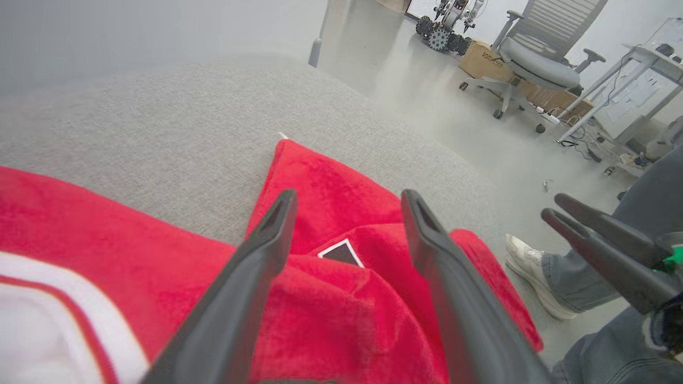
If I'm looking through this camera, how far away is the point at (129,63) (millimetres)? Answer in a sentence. In camera coordinates, the point at (129,63) has a depth of 522 mm.
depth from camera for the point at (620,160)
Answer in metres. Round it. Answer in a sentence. The depth of the point at (620,160) is 2.09 m.
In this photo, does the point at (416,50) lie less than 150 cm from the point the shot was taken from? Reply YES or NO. NO
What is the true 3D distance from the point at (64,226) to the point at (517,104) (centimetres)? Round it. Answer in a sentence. The point at (517,104) lies at a distance from the point at (64,226) of about 275 cm.
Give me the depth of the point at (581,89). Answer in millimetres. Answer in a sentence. The point at (581,89) lies at roughly 2237 mm from the camera.
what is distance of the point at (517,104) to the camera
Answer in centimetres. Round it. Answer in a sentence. The distance between the lens and the point at (517,104) is 220 cm.
